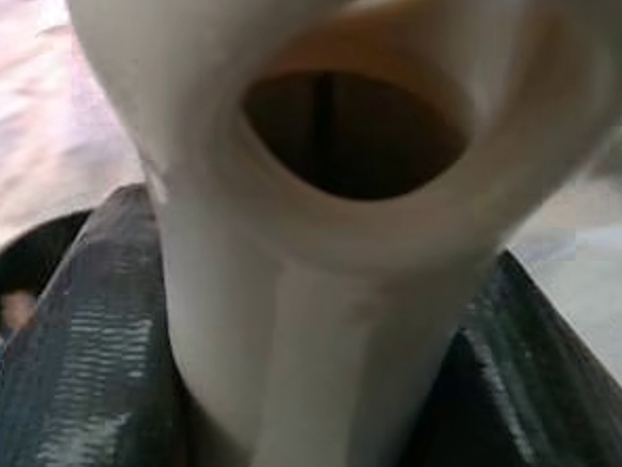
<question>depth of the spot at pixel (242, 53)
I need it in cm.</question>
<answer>Roughly 7.2 cm</answer>
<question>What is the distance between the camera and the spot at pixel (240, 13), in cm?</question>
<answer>Roughly 6.9 cm</answer>
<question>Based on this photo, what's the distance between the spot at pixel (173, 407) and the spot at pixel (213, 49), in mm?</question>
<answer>Roughly 30 mm</answer>
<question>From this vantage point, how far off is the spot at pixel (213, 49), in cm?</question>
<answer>Roughly 7.2 cm</answer>
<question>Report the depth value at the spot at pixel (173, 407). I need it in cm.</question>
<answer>Roughly 6.6 cm</answer>
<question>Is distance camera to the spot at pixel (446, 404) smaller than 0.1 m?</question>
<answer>Yes</answer>
